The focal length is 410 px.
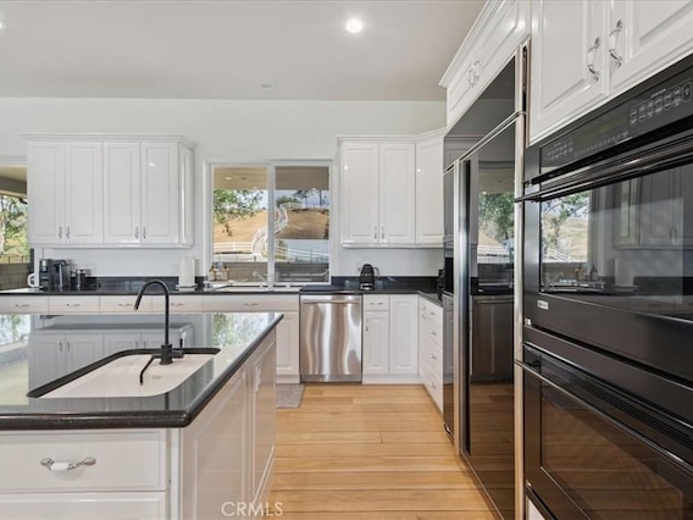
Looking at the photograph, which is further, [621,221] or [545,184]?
[545,184]

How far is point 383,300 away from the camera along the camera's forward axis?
4.01m

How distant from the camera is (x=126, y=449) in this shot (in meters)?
0.93

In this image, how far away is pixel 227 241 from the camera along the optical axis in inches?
183

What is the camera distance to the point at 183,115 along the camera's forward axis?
14.7 ft

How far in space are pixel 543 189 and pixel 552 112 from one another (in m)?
0.27

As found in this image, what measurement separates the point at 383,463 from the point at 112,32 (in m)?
3.63

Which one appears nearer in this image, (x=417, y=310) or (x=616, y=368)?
(x=616, y=368)

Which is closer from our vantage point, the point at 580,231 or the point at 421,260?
the point at 580,231

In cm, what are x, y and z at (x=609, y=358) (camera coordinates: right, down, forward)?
(69, 26, 109)

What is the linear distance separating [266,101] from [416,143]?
1.71m

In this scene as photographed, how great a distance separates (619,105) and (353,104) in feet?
12.3

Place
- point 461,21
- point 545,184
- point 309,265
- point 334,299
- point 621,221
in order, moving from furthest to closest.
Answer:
point 309,265, point 334,299, point 461,21, point 545,184, point 621,221

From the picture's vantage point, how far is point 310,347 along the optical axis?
13.0 ft

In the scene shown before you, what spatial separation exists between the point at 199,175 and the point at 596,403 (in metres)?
4.31

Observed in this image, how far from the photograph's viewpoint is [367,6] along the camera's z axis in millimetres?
2798

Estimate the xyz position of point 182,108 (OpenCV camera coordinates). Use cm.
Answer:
(-179, -166, 446)

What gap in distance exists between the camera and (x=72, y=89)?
415 centimetres

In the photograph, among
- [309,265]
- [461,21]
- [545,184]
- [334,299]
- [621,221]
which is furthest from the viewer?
[309,265]

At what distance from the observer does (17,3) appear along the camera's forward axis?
2.74 meters

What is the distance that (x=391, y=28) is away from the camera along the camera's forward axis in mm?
3067

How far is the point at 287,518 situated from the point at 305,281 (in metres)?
2.83

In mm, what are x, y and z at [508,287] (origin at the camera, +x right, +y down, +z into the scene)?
(680, 116, 1746)
